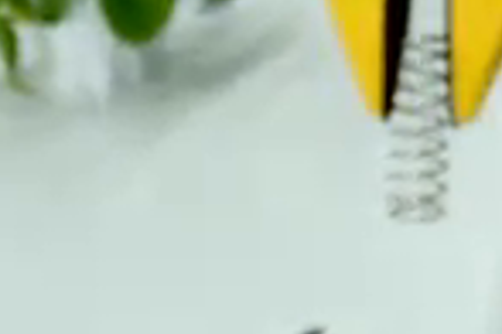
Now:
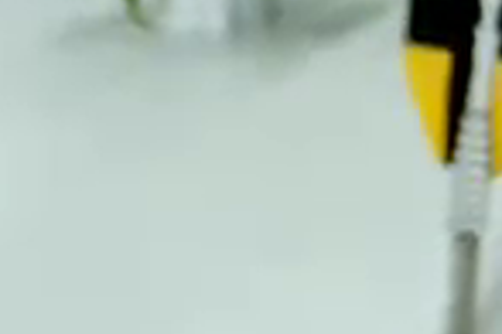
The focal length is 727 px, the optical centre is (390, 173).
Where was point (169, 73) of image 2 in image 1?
[52, 141]
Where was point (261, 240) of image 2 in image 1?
[131, 330]
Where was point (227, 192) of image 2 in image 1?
[100, 277]
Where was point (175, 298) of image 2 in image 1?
out of view
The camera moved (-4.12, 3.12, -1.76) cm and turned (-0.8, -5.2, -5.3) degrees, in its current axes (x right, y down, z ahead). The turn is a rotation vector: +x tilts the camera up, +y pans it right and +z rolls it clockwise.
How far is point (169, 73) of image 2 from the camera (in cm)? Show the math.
In image 1: (52, 141)
Lens distortion: too large to triangulate
Depth by eye ≈ 64.3 cm
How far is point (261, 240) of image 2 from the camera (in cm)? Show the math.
In image 1: (131, 330)
Lens distortion: too large to triangulate
Depth by eye ≈ 40.0 cm
